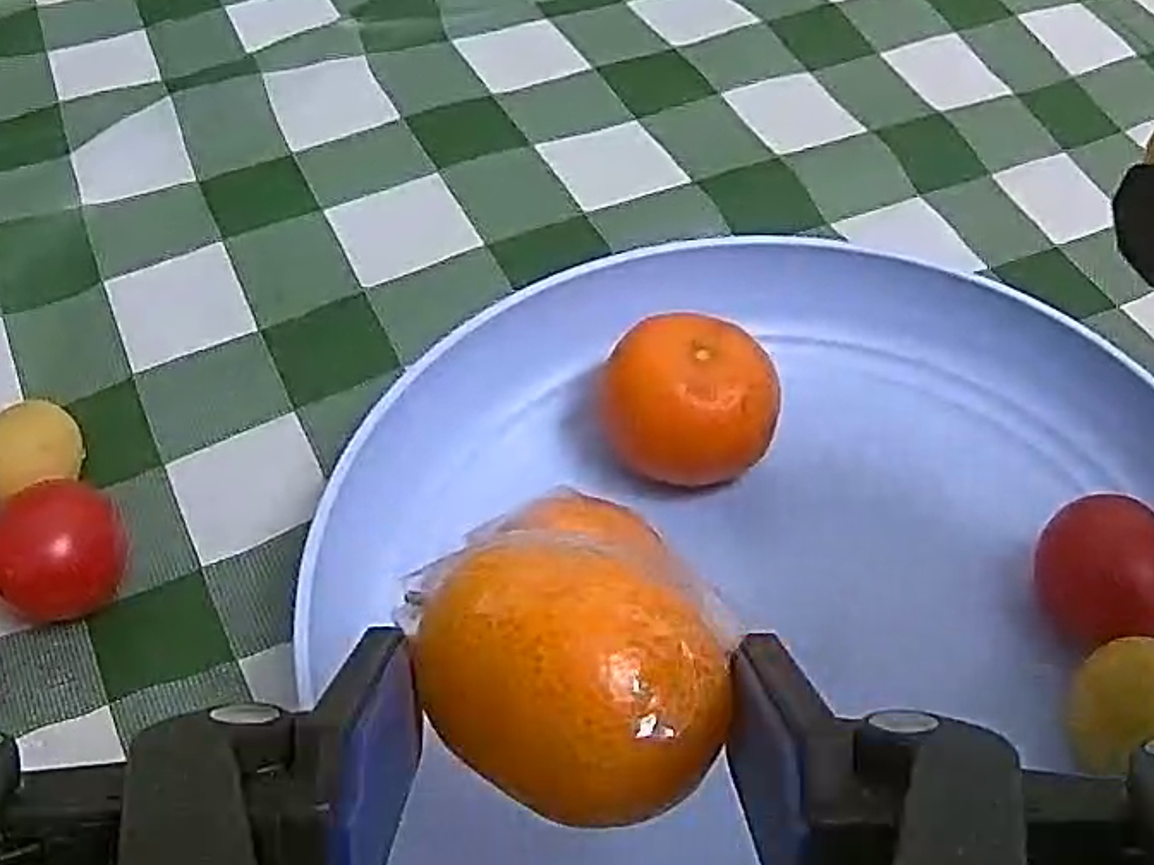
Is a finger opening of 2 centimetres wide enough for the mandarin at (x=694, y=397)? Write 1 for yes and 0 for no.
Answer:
0
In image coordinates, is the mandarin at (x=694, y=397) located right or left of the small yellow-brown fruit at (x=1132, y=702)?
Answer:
left
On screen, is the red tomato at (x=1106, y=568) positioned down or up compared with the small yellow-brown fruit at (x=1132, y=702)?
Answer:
up
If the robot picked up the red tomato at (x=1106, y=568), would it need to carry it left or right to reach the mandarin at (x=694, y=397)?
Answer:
left
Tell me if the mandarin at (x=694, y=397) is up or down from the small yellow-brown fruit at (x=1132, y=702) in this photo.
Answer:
up
